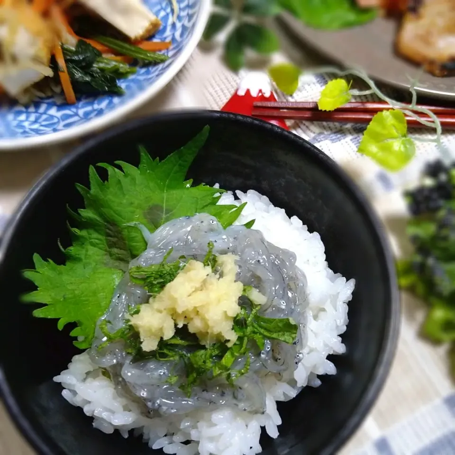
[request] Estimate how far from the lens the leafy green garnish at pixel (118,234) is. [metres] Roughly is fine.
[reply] about 0.22 metres
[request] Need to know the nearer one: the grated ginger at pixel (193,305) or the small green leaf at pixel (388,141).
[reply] the grated ginger
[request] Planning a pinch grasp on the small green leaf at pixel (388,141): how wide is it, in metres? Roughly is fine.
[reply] about 0.02 metres
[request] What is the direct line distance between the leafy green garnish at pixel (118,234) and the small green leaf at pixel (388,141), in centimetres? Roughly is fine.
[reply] about 9 centimetres
